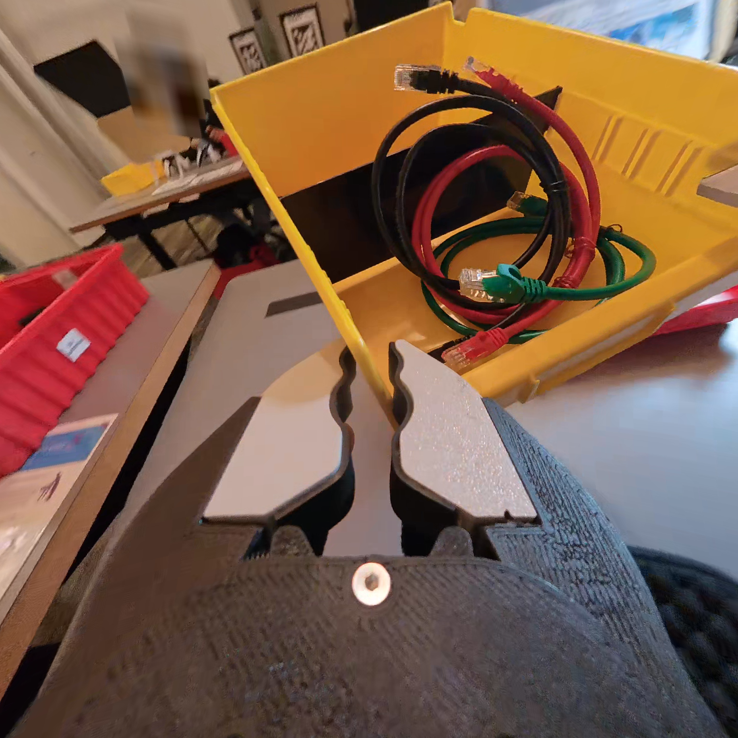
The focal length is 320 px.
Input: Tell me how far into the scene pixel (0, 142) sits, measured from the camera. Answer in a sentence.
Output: The distance from the camera to pixel (0, 142) comes out to 3.34 meters.
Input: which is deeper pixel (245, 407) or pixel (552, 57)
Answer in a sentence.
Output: Of pixel (245, 407) and pixel (552, 57), the more distant from the viewpoint is pixel (552, 57).
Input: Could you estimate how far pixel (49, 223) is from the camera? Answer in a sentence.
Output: The distance from the camera to pixel (49, 223) is 3.97 meters.
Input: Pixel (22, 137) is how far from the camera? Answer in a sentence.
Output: The camera sees pixel (22, 137) at a depth of 3.55 meters.
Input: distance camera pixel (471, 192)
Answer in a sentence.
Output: The distance between the lens and pixel (471, 192) is 0.23 meters.
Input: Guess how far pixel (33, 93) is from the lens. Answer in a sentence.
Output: From the viewpoint of this photo, pixel (33, 93) is 3.43 meters away.
